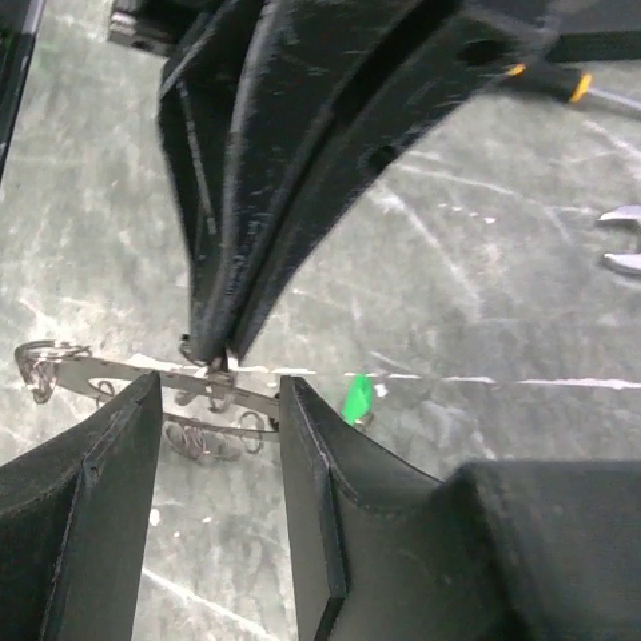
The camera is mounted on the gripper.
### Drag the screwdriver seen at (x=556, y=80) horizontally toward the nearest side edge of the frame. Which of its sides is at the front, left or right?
right

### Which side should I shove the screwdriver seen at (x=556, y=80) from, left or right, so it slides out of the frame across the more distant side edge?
right

